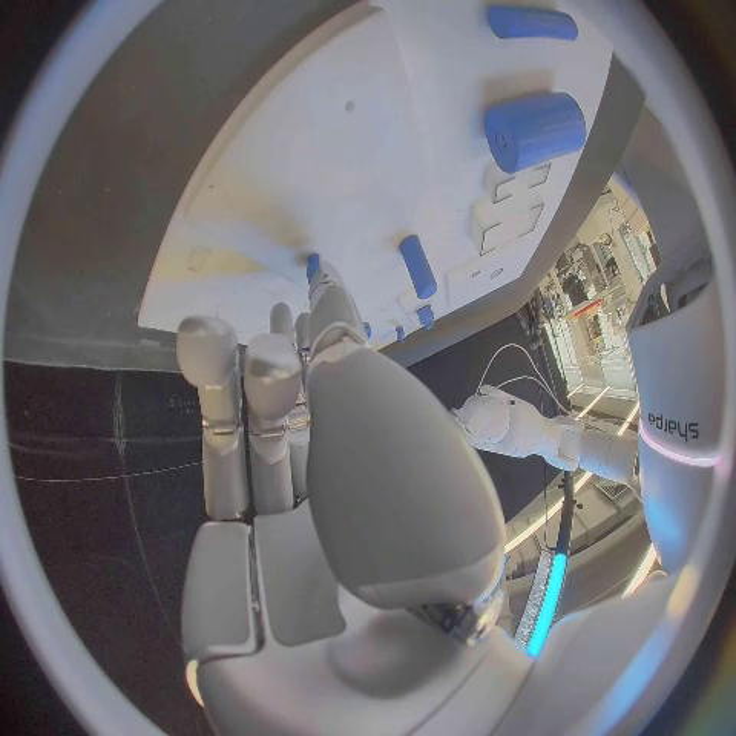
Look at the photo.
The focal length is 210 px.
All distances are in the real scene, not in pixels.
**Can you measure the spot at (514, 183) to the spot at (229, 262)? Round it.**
Around 22 cm, point to point.

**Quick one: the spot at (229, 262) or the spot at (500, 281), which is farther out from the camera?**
The farther one is the spot at (500, 281).

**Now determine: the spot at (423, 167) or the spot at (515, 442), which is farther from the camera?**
That's the spot at (515, 442).

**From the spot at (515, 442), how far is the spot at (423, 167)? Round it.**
It's about 43 cm.

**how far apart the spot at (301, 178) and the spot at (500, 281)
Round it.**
approx 35 cm

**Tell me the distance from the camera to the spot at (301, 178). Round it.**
9 cm or so.

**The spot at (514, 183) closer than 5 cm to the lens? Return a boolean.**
false

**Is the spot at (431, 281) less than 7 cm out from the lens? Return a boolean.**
false

